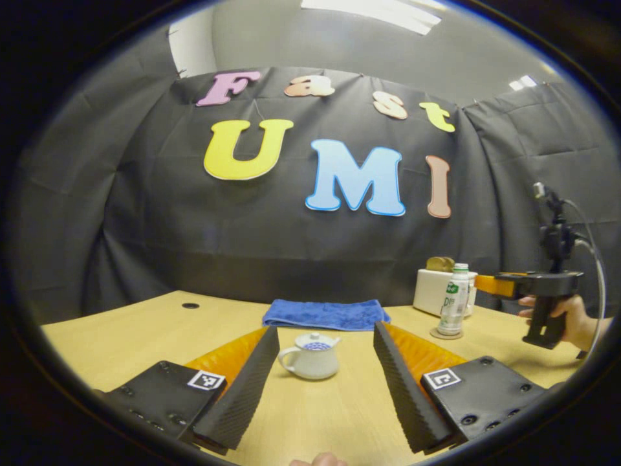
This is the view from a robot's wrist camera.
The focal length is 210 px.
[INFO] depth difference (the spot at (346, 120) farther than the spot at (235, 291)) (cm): 10.4
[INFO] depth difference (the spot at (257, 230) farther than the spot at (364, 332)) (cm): 23.2
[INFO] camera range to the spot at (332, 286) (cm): 69.7
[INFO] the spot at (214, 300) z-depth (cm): 65.5
